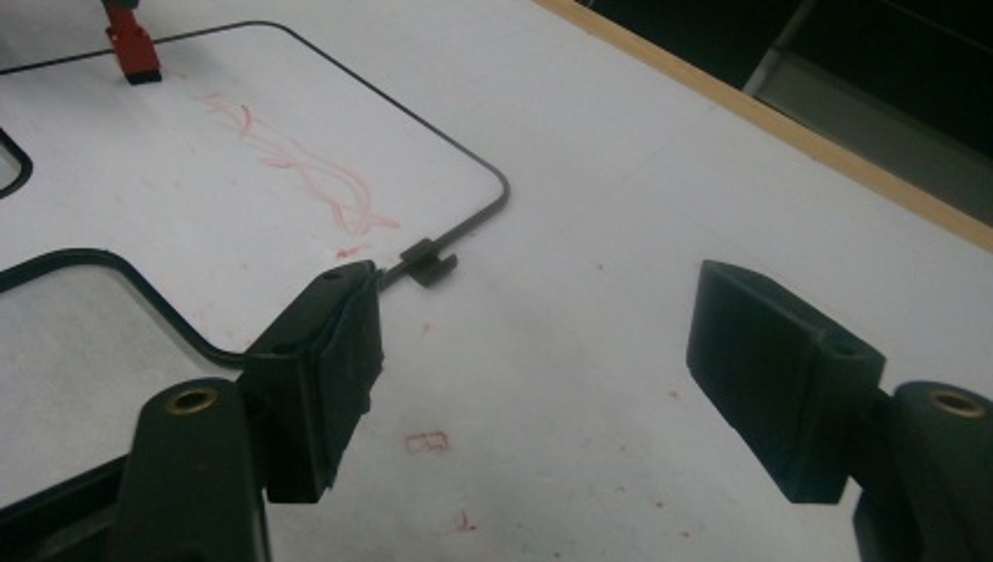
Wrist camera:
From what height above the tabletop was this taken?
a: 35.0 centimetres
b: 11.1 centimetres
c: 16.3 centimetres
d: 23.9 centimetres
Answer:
c
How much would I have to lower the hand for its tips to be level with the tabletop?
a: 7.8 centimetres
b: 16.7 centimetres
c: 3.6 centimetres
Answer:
a
